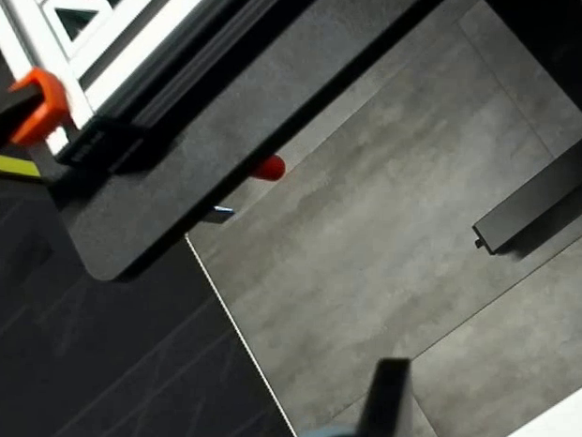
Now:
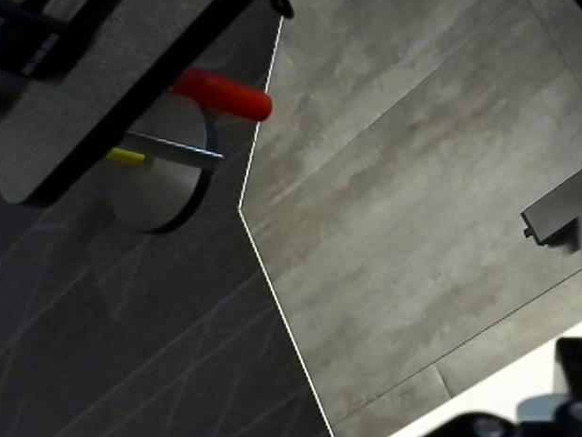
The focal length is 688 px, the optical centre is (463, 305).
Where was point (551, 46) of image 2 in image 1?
[485, 69]
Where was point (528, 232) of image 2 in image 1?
[479, 242]
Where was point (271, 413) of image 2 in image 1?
[238, 434]
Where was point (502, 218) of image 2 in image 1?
[452, 230]
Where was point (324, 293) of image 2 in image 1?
[283, 313]
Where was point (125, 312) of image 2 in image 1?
[71, 348]
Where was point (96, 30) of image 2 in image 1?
[178, 134]
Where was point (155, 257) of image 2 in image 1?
[99, 290]
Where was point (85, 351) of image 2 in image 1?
[30, 390]
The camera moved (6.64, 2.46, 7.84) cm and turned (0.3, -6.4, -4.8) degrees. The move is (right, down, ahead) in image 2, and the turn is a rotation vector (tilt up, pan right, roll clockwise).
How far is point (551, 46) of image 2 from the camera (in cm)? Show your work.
Match in image 1: (485, 69)
Lens distortion: small
Without the rotation = (485, 69) rotated by (-0.3, 6.4, 4.8) degrees = (582, 76)
Disparity in x = 582 − 551 = 31 px
Pixels from centre = 582 − 463 = 119 px
Depth = (focal length × move right − pixels from centre × move ahead) / disparity = (688 × 6.64 − 119 × 7.84) / 31 = (4568.32 − 932.96) / 31 = 3635.36 / 31 = 117.3 cm
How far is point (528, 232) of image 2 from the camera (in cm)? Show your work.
Match in image 1: (479, 242)
Lens distortion: small
Without the rotation = (479, 242) rotated by (-0.3, 6.4, 4.8) degrees = (561, 250)
Disparity in x = 561 − 528 = 33 px
Pixels from centre = 561 − 463 = 98 px
Depth = (focal length × move right − pixels from centre × move ahead) / disparity = (688 × 6.64 − 98 × 7.84) / 33 = (4568.32 − 768.32) / 33 = 3800 / 33 = 115.2 cm
